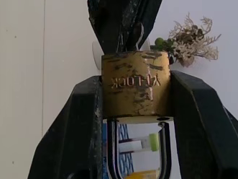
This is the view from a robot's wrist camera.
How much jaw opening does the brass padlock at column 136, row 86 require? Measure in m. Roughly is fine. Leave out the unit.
0.02
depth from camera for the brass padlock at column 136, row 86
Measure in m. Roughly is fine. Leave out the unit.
0.09
